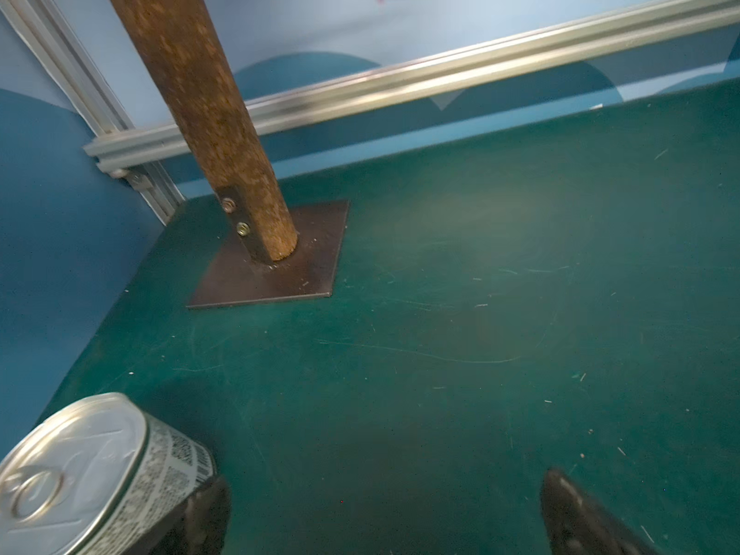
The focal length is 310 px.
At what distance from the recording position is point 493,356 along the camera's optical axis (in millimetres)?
196

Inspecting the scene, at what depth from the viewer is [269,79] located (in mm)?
399

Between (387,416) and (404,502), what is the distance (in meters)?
0.043

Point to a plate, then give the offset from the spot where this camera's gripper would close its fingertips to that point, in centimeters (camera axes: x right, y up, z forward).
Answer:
(300, 273), offset (-6.6, 5.9, 19.4)

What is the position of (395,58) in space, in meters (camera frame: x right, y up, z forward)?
(0.031, 0.241, 0.389)

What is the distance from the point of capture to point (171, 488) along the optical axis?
15.4cm

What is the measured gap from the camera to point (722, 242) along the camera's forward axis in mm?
219

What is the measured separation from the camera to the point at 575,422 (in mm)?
160

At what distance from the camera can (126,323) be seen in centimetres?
29.5

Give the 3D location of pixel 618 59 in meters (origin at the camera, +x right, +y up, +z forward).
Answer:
(0.294, 0.239, 0.376)

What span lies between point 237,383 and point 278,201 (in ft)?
0.496

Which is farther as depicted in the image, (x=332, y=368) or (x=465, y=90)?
(x=465, y=90)

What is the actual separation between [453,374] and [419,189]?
0.211 m

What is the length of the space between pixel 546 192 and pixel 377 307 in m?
0.199

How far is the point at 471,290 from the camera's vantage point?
9.30 inches

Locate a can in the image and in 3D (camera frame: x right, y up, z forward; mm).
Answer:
[77, 475], at (-138, -87, 145)

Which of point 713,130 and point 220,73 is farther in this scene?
point 713,130

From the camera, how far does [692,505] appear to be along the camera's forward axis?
0.418ft

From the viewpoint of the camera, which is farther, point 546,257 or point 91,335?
point 91,335
